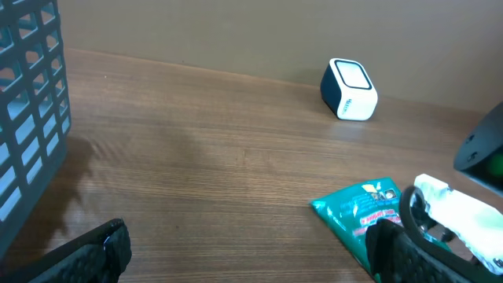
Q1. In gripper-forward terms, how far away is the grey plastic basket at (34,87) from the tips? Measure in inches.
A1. 6 in

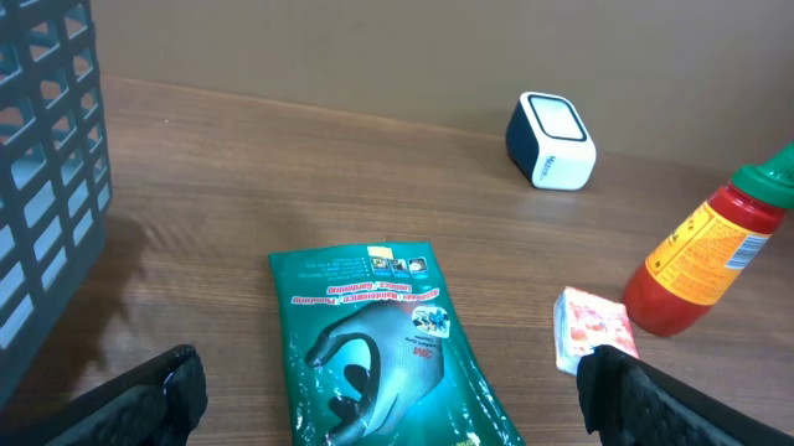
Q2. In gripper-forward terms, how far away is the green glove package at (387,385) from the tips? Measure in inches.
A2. 4 in

